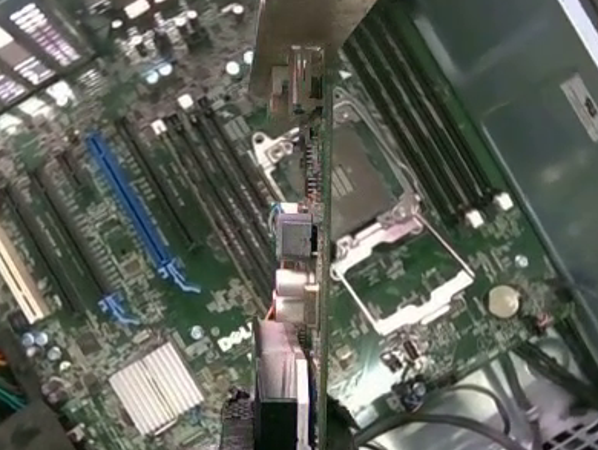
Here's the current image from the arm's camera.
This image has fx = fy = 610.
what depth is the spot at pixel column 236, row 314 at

36.9 cm.

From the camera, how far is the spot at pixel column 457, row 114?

38.2 cm.

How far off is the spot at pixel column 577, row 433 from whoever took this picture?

37.8 cm.

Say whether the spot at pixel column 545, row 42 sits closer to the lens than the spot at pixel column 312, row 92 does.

No.

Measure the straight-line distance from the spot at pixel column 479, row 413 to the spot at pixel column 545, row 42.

23.3 cm.

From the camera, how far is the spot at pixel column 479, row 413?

39.1 cm.

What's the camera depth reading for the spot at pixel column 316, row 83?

13.8 cm.

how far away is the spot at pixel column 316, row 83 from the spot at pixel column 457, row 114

26.4 cm.

